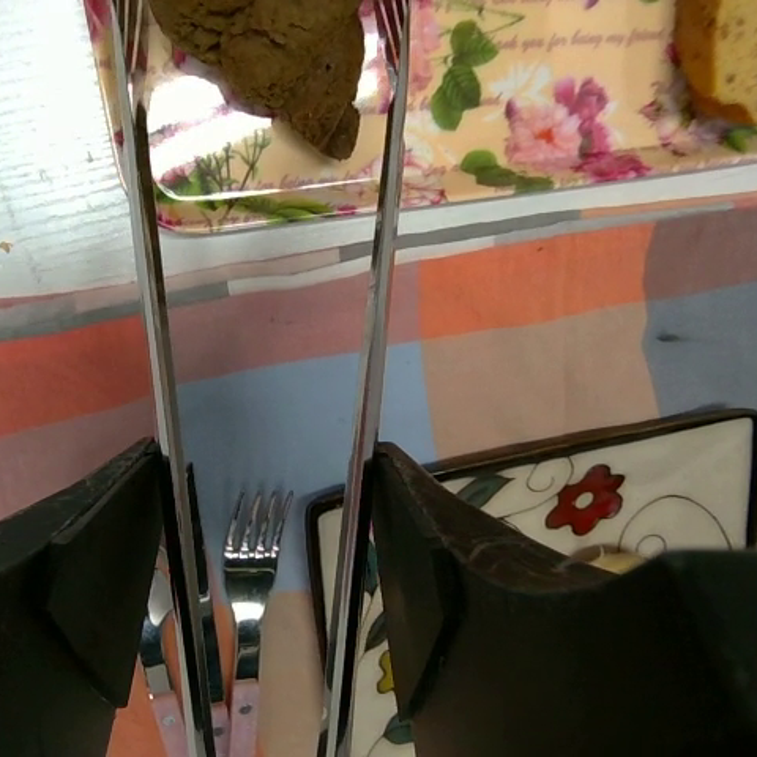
(1) Can you tell if the floral tray @ (555, 126) is to the left of your hand?
Solution: nope
(2) Given that the fork @ (249, 544) won't move, must the floral tray @ (555, 126) go left or right to reach it?
Solution: left
(3) which way does the bread @ (270, 55) need to move to get to the floral tray @ (555, 126)? left or right?
Solution: right
